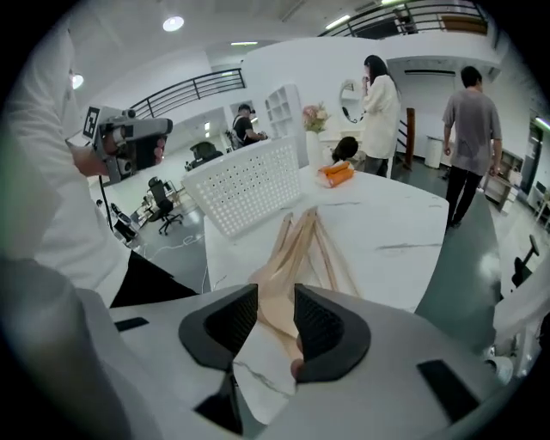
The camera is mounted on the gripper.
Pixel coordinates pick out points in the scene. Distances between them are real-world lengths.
Point x=316, y=197 and point x=184, y=216 are 328.2 cm apart.
Point x=380, y=295 and point x=190, y=243 are 225.3 cm apart.
Point x=298, y=259 and point x=160, y=190 are 327.1 cm apart.
The distance from the camera to point x=184, y=216 is 274.5 cm.
Point x=160, y=190 sits deeper in the scene than point x=380, y=295, by 204.7 cm.
From the viewpoint, point x=190, y=243 is farther than point x=298, y=259 by approximately 155.1 cm.
From where the picture was taken, point x=316, y=197 is about 44.0 cm away.
